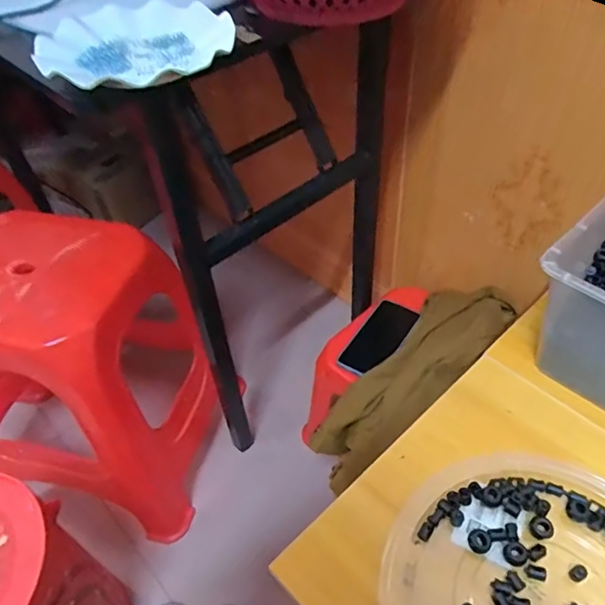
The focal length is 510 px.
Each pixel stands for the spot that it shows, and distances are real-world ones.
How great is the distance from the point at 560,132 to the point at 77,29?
58.5cm

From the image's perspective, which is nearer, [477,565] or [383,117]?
[477,565]

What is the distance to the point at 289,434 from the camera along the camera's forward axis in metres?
1.001

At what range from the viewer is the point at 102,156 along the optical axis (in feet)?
4.769

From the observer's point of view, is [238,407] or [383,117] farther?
[238,407]

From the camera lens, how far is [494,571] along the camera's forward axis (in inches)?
15.23

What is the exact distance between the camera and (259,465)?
977mm

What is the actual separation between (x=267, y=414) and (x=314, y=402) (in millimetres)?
195

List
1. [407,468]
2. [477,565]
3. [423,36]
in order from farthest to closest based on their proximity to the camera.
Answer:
[423,36] > [407,468] > [477,565]

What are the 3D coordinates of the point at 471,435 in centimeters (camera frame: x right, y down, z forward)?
(15.8, 12.4, 47.6)

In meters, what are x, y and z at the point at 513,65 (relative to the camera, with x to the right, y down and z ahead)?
(0.273, -0.305, 0.661)

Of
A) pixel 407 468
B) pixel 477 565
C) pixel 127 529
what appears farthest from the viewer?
pixel 127 529

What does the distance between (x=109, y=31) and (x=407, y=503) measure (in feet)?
1.757

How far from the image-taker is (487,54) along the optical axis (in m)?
0.673

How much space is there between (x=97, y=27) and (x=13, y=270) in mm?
356

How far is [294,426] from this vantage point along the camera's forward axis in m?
1.009

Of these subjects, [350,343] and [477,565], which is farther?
[350,343]

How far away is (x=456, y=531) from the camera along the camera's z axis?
1.350ft

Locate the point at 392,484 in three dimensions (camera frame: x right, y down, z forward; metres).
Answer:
(0.080, 0.161, 0.452)

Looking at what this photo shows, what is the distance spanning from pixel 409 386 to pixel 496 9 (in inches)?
19.28

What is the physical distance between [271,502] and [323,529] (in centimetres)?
61.3

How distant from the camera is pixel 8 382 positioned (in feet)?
3.180

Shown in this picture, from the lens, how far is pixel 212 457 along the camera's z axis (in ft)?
3.289
